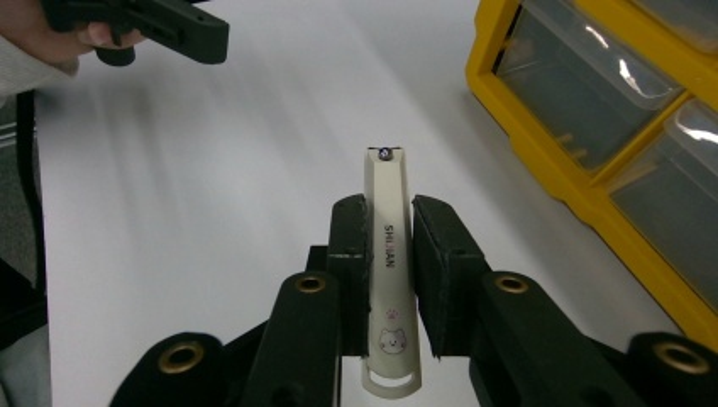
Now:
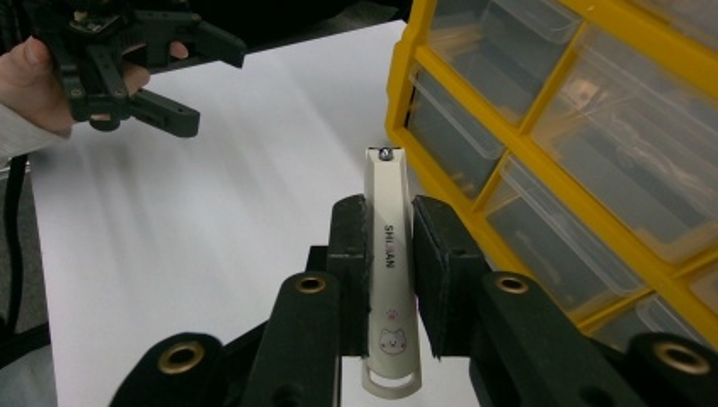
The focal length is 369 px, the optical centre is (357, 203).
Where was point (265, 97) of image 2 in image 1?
[312, 34]
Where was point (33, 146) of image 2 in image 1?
[28, 82]
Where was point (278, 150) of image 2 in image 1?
[328, 98]
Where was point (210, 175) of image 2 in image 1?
[245, 127]
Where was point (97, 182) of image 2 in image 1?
[111, 131]
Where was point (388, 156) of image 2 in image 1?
moved
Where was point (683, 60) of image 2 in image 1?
out of view
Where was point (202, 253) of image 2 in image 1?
[233, 224]
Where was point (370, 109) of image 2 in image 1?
[442, 51]
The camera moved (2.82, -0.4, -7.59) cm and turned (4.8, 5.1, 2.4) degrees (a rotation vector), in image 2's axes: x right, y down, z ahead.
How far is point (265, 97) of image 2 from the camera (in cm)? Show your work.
Match in image 1: (312, 34)
Lens distortion: small
With the camera's turn undone = (312, 34) rotated by (-4.8, -5.1, -2.4) degrees = (274, 70)
Shift in y = 70 - 97 = -27 px
Pixels from centre = 70 - 203 = -133 px
Depth = (focal length × move down - pixels from centre × move ahead) / shift = (369 × (-0.4) - (-133) × (-7.59)) / (-27) = (-147.6 - 1009.47) / (-27) = -1157.07 / (-27) = 42.9 cm
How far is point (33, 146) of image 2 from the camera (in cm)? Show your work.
Match in image 1: (28, 82)
Lens distortion: small
With the camera's turn undone = (28, 82) rotated by (-4.8, -5.1, -2.4) degrees = (-32, 122)
Shift in x = -32 - 33 = -65 px
Pixels from centre = -32 - 357 = -389 px
Depth = (focal length × move right - pixels from centre × move ahead) / shift = (369 × 2.82 - (-389) × (-7.59)) / (-65) = (1040.58 - 2952.51) / (-65) = -1911.93 / (-65) = 29.4 cm
